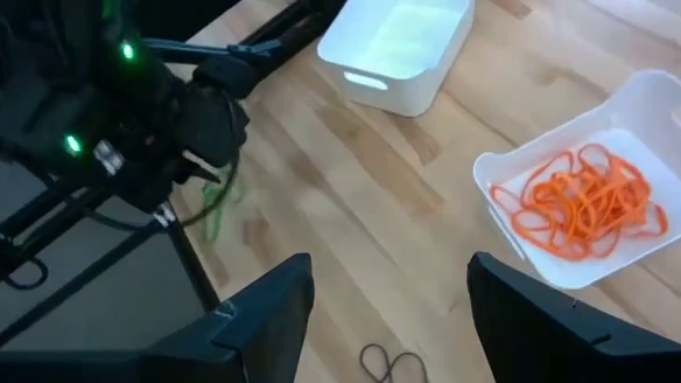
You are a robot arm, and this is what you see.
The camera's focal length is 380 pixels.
For a straight-on approach to the white basket located at (657,124), what lateral and vertical repositioning does the gripper need first?
1. 28 centimetres left, then 0 centimetres up
2. 28 centimetres right, then 0 centimetres up
Answer: 2. 28 centimetres right, then 0 centimetres up
gripper pushed 40 centimetres where it points... still short of the white basket located at (657,124)?
1. Yes
2. No
Answer: 2. No
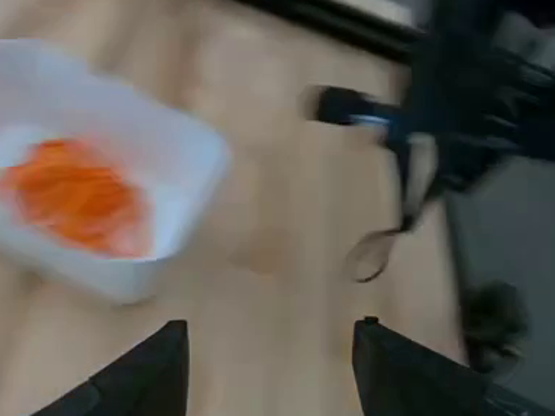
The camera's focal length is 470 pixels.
For a straight-on approach to the white basket located at (25,96), what lateral and vertical repositioning does the gripper need first?
1. 18 centimetres right, then 5 centimetres up
2. 18 centimetres left, then 5 centimetres down
3. 18 centimetres left, then 5 centimetres up
4. 18 centimetres right, then 5 centimetres down
Answer: 3. 18 centimetres left, then 5 centimetres up
gripper pushed 19 centimetres where it points... still short of the white basket located at (25,96)?
1. Yes
2. No
Answer: 1. Yes
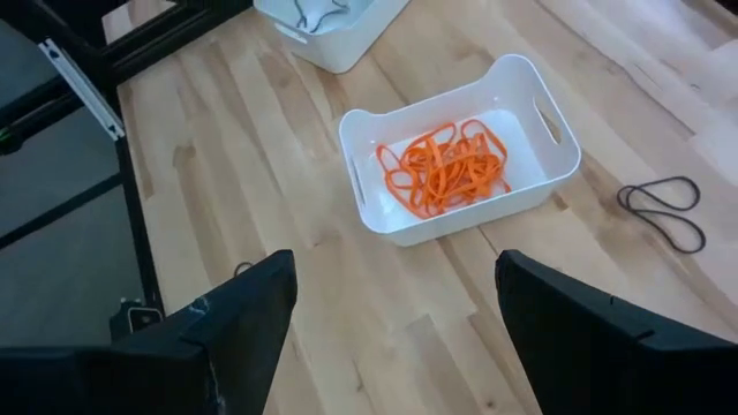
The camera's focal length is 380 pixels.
For a straight-on approach to the white basket located at (505,99), what lateral and vertical repositioning does the gripper need first?
1. 14 centimetres left, then 2 centimetres down
2. 14 centimetres left, then 2 centimetres up
3. 14 centimetres right, then 2 centimetres up
4. 14 centimetres right, then 2 centimetres down
Answer: 3. 14 centimetres right, then 2 centimetres up
gripper pushed 17 centimetres where it points... still short of the white basket located at (505,99)?
1. No
2. Yes
Answer: 2. Yes
